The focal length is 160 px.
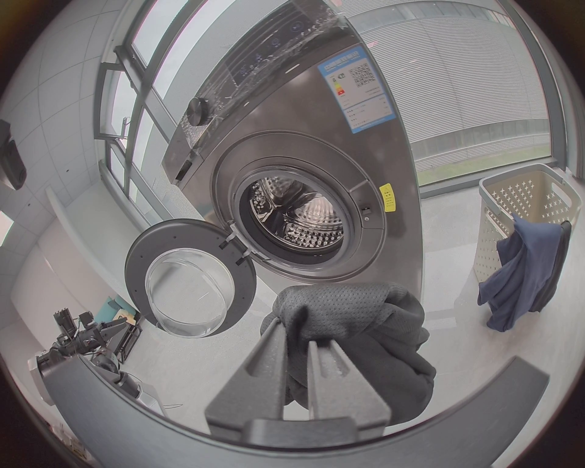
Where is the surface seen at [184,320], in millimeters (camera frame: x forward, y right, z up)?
(459, -392, -317)

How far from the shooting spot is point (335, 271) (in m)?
0.45

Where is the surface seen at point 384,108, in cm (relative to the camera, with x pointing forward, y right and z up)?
(15.9, 12.4, 16.9)

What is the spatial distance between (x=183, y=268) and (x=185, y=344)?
41.76 inches

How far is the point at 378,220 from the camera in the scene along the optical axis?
28.5 cm

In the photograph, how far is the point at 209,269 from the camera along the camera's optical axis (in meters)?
0.43

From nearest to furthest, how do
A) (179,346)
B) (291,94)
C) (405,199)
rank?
(291,94), (405,199), (179,346)

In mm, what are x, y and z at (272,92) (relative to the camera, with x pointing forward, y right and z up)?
(191, -31, 216)

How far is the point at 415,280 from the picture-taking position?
344mm

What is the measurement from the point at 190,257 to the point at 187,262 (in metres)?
0.02

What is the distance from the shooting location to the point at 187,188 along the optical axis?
1.406 ft

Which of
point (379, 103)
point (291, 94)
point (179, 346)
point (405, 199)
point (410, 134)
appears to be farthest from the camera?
point (179, 346)

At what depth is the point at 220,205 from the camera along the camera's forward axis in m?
0.44

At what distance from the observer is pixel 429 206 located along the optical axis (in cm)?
75.0

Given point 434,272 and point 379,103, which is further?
point 434,272

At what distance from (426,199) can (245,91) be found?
109.2 cm

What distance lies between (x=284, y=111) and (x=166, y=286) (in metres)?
0.57

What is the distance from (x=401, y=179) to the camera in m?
0.21

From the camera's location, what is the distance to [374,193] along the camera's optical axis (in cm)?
25.3

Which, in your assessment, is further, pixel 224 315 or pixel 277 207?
pixel 277 207

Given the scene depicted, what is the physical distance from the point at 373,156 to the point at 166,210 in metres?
2.96

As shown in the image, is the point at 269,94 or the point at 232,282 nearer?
the point at 269,94

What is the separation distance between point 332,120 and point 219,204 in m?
0.37
